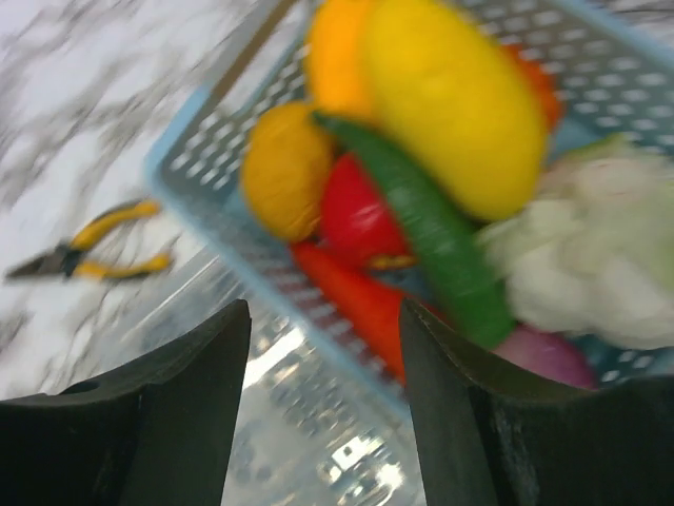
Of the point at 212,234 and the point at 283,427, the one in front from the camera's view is the point at 212,234.
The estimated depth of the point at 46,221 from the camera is 36 centimeters.
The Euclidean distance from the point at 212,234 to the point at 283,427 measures 15 centimeters.
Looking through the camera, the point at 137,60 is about 35 centimeters away.
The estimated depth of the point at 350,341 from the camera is 23 centimeters.
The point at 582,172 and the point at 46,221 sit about 40 centimeters from each other.
